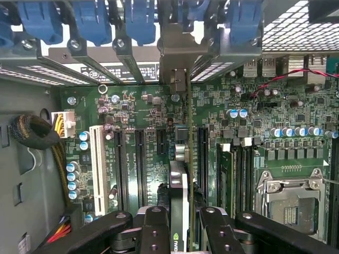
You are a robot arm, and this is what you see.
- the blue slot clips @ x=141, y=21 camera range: 8.0 cm
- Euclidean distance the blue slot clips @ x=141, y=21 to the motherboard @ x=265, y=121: 17.4 cm
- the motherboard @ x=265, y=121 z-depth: 21.1 cm
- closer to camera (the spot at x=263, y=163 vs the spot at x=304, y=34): the spot at x=304, y=34
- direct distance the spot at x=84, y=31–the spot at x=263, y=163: 20.1 cm
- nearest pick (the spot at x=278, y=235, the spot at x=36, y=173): the spot at x=278, y=235
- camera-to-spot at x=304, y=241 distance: 8.0 cm
